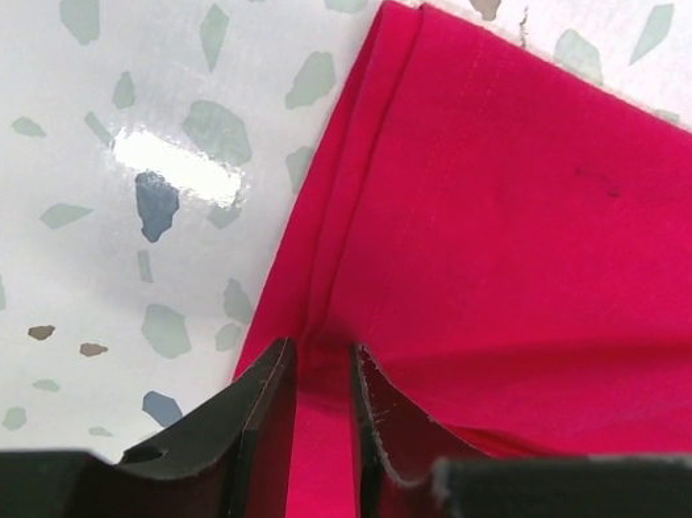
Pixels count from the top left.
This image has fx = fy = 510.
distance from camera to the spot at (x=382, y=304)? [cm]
15.5 cm
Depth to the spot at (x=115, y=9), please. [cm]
12.8 cm
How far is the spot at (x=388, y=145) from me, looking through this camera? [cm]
13.6 cm
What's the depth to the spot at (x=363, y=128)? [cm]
13.6 cm
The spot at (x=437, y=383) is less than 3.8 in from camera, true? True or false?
false
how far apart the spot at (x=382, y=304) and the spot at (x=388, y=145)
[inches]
1.9 in
